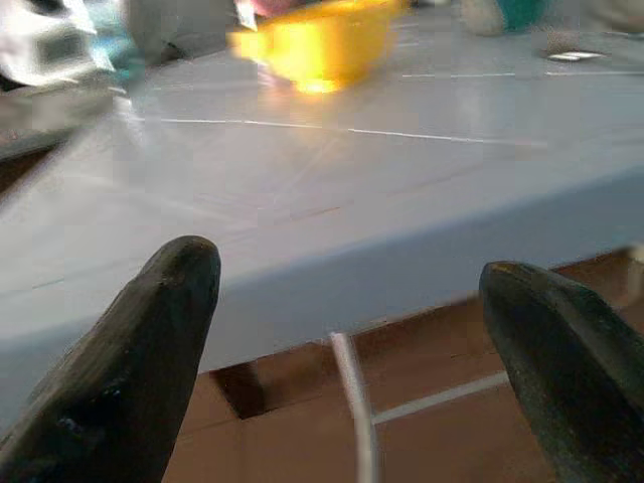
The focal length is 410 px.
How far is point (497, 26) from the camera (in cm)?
38.4
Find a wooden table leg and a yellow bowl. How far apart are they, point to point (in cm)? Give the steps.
Wooden table leg: at (245, 381), depth ≈ 86.9 cm
Yellow bowl: at (323, 45), depth ≈ 32.1 cm
Gap in the image plane ≈ 49.0 cm
Depth gap = 86.9 - 32.1 = 54.8 cm
Total distance = √(gap in the image plane² + depth gap²) = √(49.0² + 54.8²) = 73.5 cm
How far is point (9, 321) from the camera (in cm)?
15.8
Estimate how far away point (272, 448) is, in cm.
86.9
